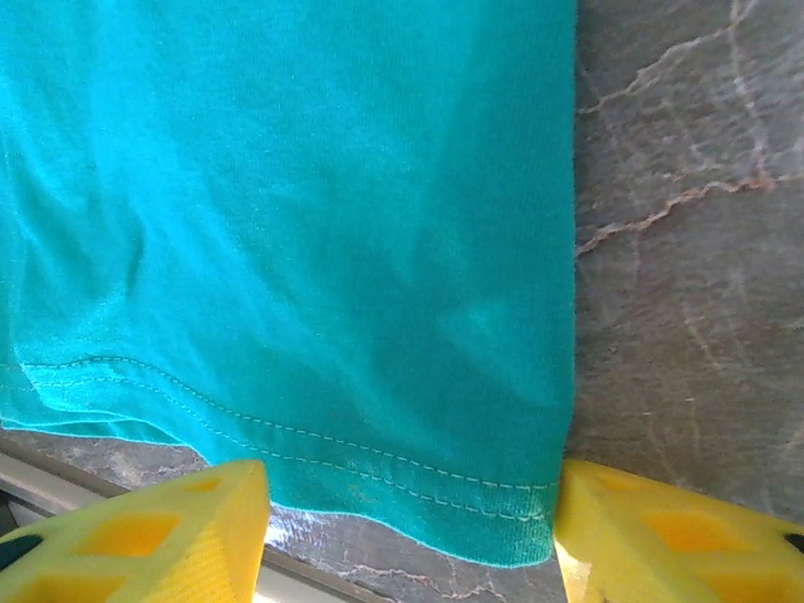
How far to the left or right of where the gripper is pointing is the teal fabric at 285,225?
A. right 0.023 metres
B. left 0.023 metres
B.
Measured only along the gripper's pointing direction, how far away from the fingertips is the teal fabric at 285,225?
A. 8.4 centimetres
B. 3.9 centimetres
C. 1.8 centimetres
C.
